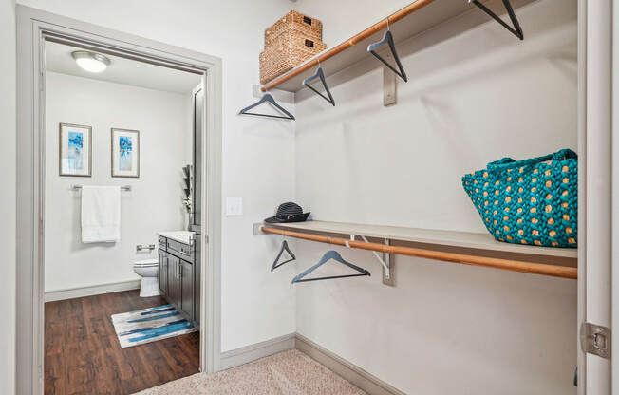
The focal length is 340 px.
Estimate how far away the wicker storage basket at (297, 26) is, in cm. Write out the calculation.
Endpoints: (264, 32), (322, 25)
True span ≈ 38.1 cm
Span in pixels = √((322 − 264)² + (32 − 25)²) = 58 px
Distance = focal length × true span ÷ span in pixels = 340 × 38.1 ÷ 58 = 223.3 cm
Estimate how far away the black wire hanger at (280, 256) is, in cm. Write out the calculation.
Endpoints: (270, 269), (296, 256)
True span ≈ 20.0 cm
Span in pixels = √((296 − 270)² + (269 − 256)²) = 29 px
Distance = focal length × true span ÷ span in pixels = 340 × 20.0 ÷ 29 = 234.5 cm
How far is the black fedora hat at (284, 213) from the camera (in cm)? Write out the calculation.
Endpoints: (264, 219), (309, 217)
True span ≈ 30.2 cm
Span in pixels = √((309 − 264)² + (219 − 217)²) = 45 px
Distance = focal length × true span ÷ span in pixels = 340 × 30.2 ÷ 45 = 228.2 cm
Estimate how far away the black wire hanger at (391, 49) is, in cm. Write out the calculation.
Endpoints: (387, 21), (407, 79)
True span ≈ 25.6 cm
Span in pixels = √((407 − 387)² + (79 − 21)²) = 61 px
Distance = focal length × true span ÷ span in pixels = 340 × 25.6 ÷ 61 = 142.7 cm
